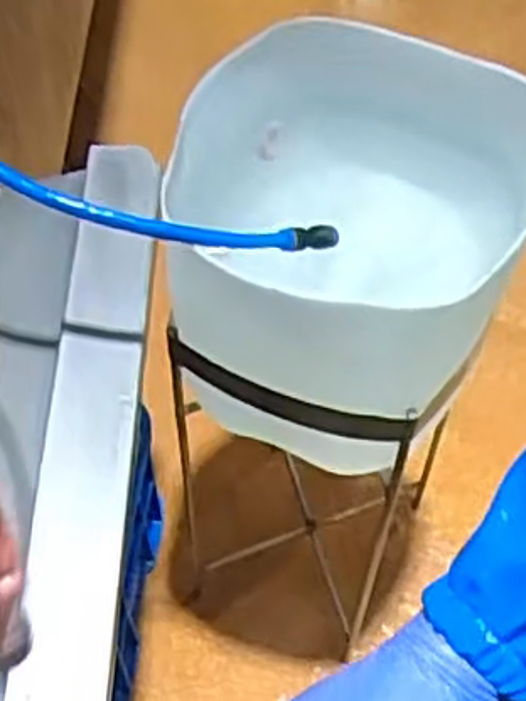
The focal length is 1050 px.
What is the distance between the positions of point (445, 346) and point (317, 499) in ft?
2.07

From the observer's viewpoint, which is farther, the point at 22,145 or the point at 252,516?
the point at 252,516

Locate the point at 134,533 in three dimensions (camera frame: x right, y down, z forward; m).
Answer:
(-0.167, 0.236, 1.338)

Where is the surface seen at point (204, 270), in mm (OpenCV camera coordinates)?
(-43, -58, 769)

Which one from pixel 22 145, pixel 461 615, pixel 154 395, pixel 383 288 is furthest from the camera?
pixel 154 395

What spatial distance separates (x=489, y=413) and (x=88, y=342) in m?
0.77

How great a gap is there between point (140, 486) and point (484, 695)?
0.94 metres

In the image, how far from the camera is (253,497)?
4.550 feet

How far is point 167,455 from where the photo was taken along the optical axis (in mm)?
1370

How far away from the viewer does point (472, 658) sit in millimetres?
398

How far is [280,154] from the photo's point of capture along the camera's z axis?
2.934ft

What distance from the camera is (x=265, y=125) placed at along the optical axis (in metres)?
0.87

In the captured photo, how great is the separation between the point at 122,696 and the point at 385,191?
747 millimetres

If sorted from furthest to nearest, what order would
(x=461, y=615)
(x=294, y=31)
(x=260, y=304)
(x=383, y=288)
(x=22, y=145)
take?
(x=22, y=145) > (x=383, y=288) > (x=294, y=31) > (x=260, y=304) > (x=461, y=615)

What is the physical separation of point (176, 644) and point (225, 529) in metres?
0.16

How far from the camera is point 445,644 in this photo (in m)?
0.40

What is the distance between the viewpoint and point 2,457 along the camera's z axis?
825 mm

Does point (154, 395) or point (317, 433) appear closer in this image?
point (317, 433)

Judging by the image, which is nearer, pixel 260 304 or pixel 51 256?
pixel 260 304

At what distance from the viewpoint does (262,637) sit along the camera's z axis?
136.2 cm

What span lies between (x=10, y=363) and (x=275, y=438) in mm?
245

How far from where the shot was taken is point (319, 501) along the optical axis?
1.39 m

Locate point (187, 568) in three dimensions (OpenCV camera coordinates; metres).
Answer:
(-0.100, 0.290, 1.376)
